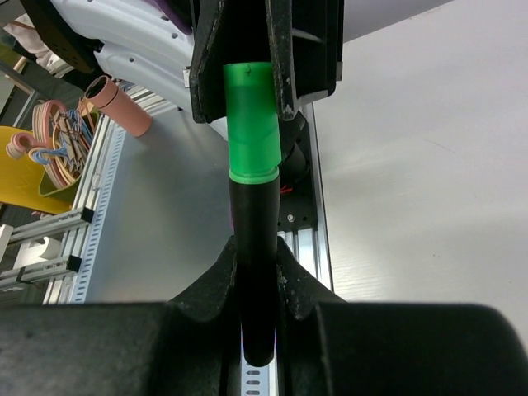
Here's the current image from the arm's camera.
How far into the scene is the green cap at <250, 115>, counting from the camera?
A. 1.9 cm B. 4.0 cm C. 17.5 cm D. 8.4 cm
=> D
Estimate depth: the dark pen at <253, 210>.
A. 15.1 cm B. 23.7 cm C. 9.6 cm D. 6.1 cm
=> C
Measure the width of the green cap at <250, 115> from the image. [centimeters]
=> 1.4 cm
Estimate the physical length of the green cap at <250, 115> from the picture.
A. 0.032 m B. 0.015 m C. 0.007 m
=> A
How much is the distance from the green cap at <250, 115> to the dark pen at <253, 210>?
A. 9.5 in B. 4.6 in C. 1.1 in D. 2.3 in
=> C
